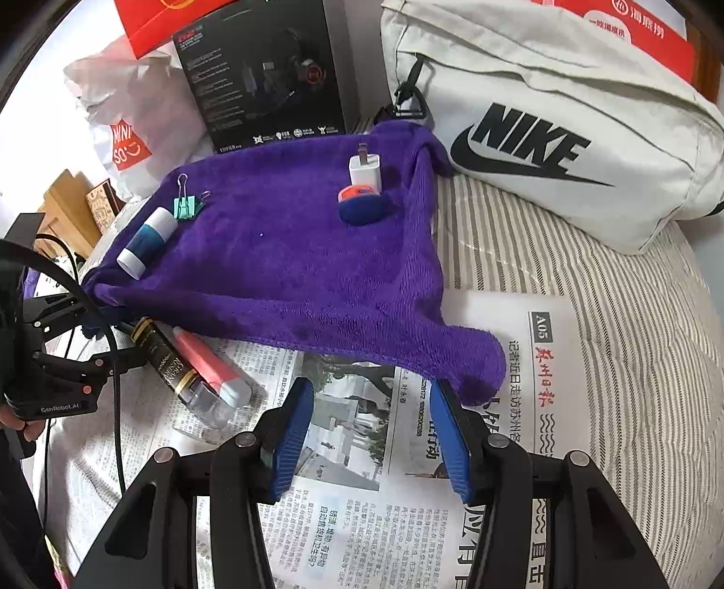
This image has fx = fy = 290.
Q1. From where the camera stands, is the spot at pixel (412, 482) or the spot at pixel (315, 365) closer?
A1. The spot at pixel (412, 482)

Q2. Checking: how far is the spot at pixel (483, 411) from my camera right now in centimetres?
A2. Approximately 13.2 cm

Q3. At what distance from the camera does the spot at pixel (347, 466) appear in centimetres?
A3. Approximately 12.8 cm

Q4. Let me know the depth of the spot at pixel (514, 283). [centimetres]
A4. Approximately 17.7 cm

